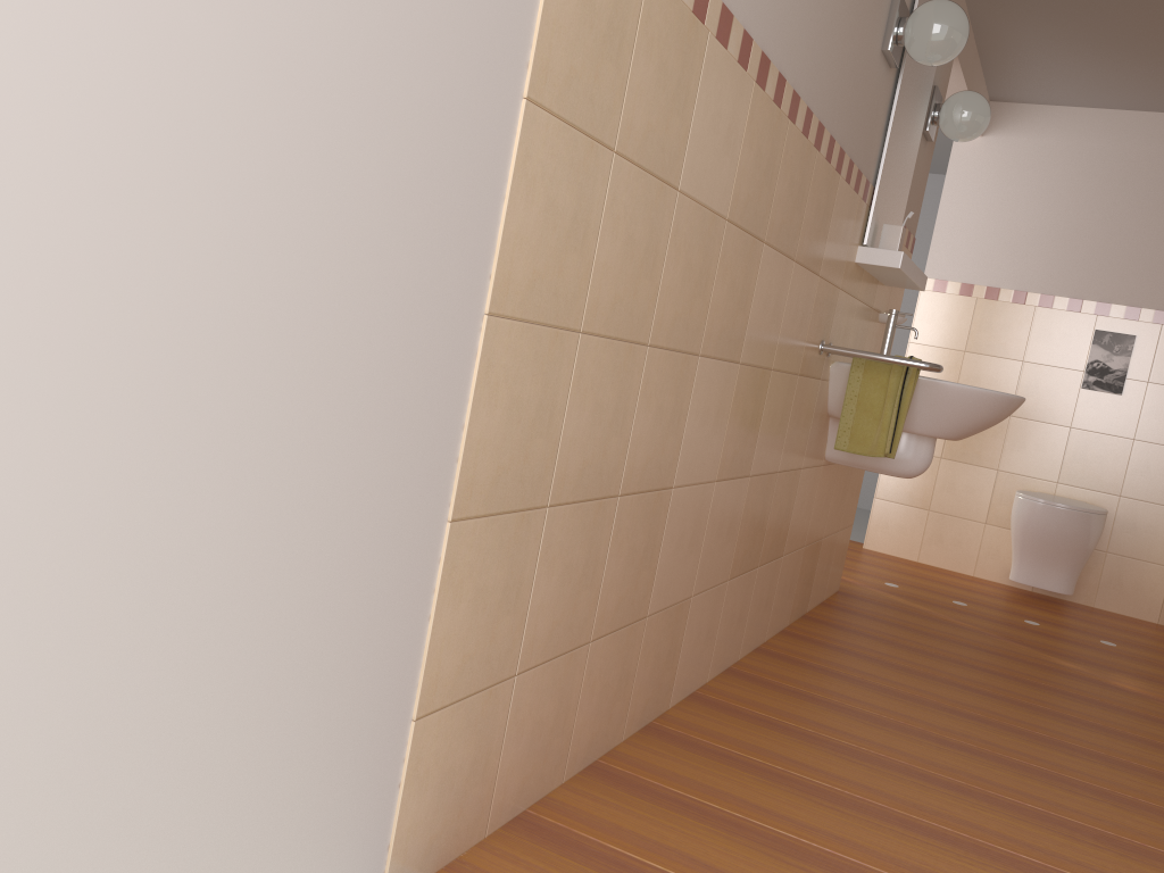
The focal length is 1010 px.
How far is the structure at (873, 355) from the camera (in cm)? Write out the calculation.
Edges: (818, 346), (943, 368)
Real size ≈ 35.6 cm
Apparent size = √((943 - 818)² + (368 - 346)²) = 127 px
Depth = focal length × real size / apparent size = 1010 × 35.6 / 127 = 283.1 cm
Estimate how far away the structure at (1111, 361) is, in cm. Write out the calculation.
Edges: (1115, 332), (1101, 391)
Real size ≈ 28.0 cm
Apparent size = √((1115 - 1101)² + (391 - 332)²) = 61 px
Depth = focal length × real size / apparent size = 1010 × 28.0 / 61 = 463.6 cm
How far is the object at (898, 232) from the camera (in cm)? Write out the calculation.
Edges: (911, 211), (898, 251)
Real size ≈ 13.0 cm
Apparent size = √((911 - 898)² + (251 - 211)²) = 42 px
Depth = focal length × real size / apparent size = 1010 × 13.0 / 42 = 312.6 cm
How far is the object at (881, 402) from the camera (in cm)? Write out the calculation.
Edges: (885, 361), (865, 456)
Real size ≈ 27.8 cm
Apparent size = √((885 - 865)² + (456 - 361)²) = 97 px
Depth = focal length × real size / apparent size = 1010 × 27.8 / 97 = 289.5 cm
